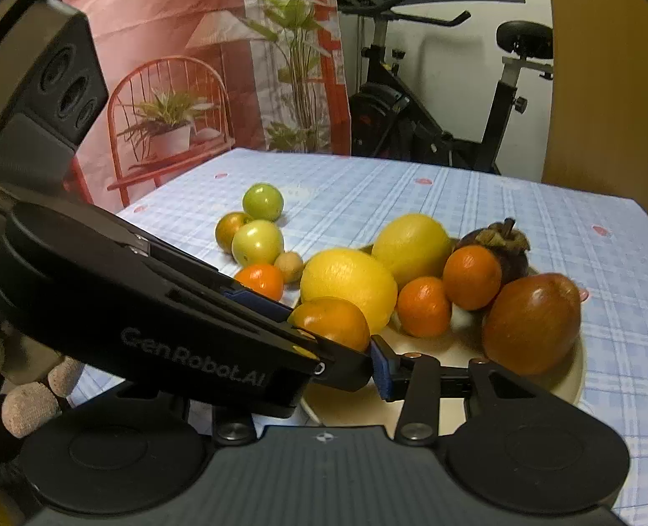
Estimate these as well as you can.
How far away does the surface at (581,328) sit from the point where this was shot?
0.174 metres
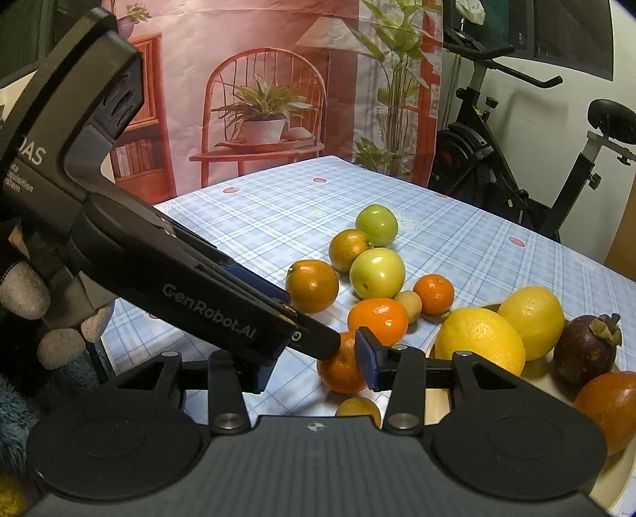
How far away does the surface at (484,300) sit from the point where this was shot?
0.260 metres
